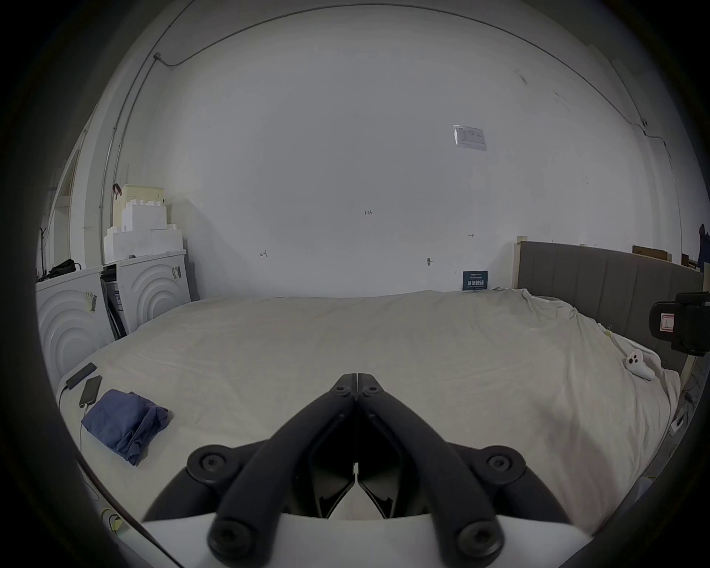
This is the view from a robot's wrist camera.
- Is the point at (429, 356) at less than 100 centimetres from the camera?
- yep
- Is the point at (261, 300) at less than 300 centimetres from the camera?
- yep
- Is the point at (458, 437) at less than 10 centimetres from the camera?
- nope
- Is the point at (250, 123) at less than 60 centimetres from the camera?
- nope
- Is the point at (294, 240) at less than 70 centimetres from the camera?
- nope
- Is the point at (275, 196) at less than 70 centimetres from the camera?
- nope
